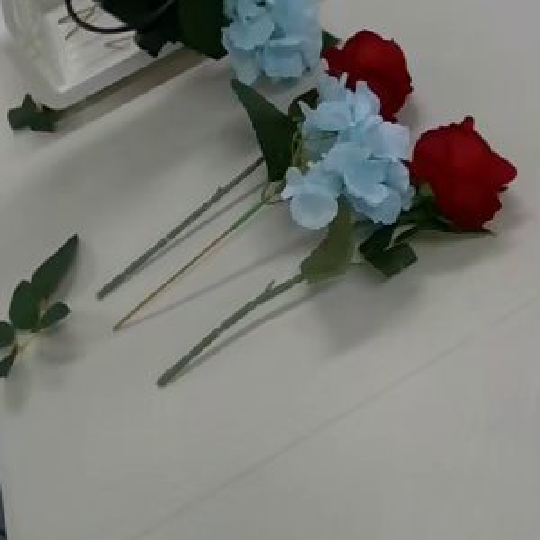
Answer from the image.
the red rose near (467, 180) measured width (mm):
76
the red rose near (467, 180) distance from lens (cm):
51.0
